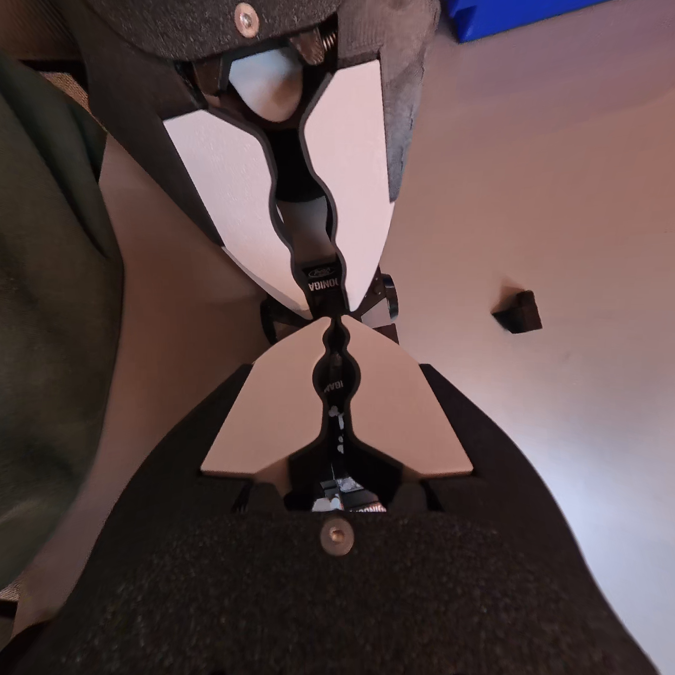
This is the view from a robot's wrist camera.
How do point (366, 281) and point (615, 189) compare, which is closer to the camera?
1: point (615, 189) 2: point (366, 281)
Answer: 2
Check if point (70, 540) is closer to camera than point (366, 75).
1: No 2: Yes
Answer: 1
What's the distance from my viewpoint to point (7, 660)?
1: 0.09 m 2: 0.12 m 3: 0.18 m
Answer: 3
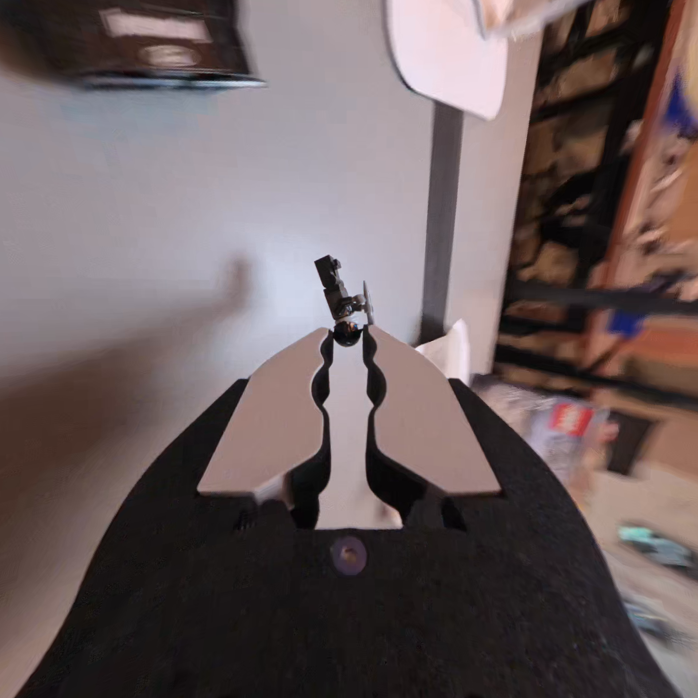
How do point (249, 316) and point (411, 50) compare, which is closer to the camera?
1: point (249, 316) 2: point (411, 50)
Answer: 1
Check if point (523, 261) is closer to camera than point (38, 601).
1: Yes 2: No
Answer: 2
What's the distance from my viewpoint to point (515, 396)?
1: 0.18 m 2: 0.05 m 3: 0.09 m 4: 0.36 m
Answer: 4
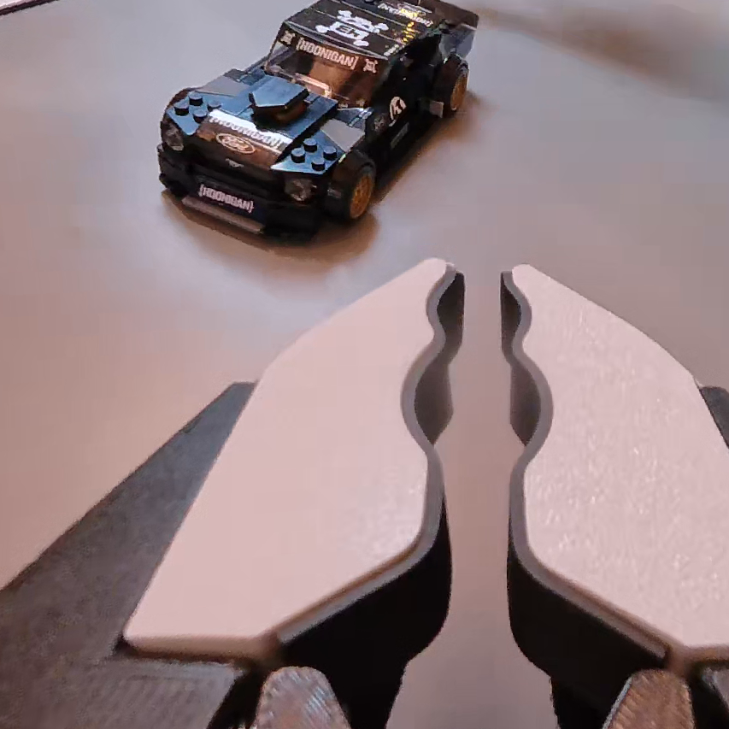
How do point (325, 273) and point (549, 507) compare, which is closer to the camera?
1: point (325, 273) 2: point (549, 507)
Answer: 2
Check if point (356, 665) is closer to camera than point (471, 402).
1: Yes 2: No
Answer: 1
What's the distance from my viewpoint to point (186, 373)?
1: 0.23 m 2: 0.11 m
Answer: 1
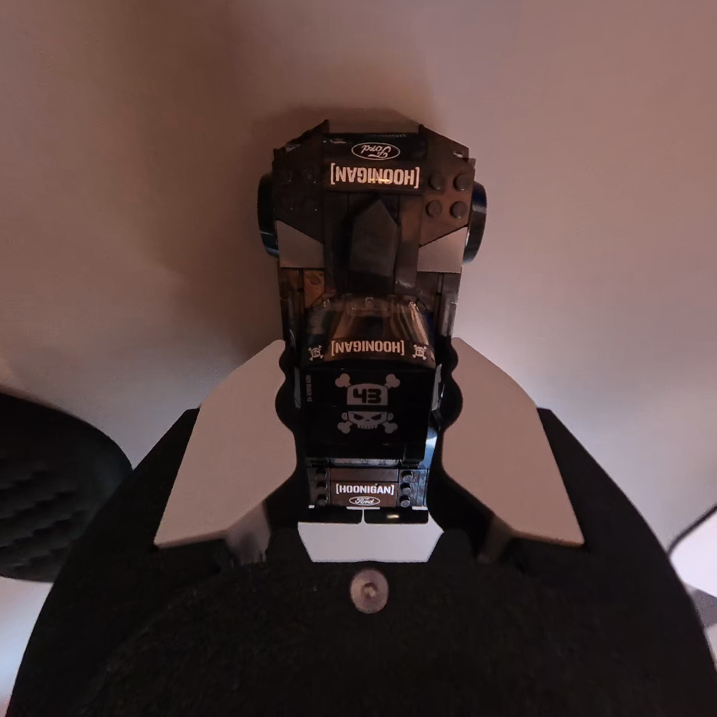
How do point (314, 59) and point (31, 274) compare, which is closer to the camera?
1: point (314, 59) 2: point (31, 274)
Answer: 1
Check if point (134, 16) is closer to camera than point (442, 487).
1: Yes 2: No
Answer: 2
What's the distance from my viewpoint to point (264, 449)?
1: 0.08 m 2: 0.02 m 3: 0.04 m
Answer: 1
